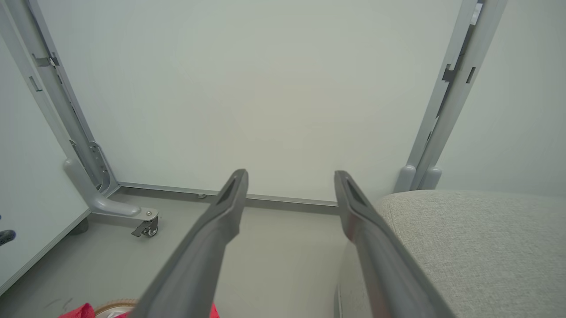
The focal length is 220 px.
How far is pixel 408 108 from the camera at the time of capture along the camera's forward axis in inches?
20.53

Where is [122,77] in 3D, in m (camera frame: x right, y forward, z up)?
(-0.421, 0.558, 0.211)

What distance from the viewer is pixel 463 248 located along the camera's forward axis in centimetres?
24.1

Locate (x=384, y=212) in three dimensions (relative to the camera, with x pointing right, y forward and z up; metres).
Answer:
(0.159, 0.337, -0.086)

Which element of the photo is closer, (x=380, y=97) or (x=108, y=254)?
(x=380, y=97)

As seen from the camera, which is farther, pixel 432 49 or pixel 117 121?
pixel 117 121

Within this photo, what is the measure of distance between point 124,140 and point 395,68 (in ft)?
2.556

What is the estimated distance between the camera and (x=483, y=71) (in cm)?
45.7

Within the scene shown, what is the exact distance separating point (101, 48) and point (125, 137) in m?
0.250

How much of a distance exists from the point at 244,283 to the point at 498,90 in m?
0.754

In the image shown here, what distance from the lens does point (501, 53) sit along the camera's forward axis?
43.3 centimetres

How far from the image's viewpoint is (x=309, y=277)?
1.845 ft

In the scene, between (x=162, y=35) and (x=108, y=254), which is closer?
(x=162, y=35)

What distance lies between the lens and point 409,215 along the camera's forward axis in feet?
1.005

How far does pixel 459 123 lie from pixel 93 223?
1.118 metres

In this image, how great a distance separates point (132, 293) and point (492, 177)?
3.261 ft

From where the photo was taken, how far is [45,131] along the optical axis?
0.506 metres

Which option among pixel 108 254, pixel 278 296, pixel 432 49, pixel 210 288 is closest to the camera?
pixel 210 288

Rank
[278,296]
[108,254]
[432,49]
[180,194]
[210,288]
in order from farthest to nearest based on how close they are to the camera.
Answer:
[180,194], [108,254], [278,296], [432,49], [210,288]

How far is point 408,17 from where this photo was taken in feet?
1.408

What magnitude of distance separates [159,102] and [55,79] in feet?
0.951

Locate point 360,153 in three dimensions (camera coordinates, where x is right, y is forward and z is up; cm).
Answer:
(21.3, 59.7, 1.3)

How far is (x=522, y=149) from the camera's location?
527 mm
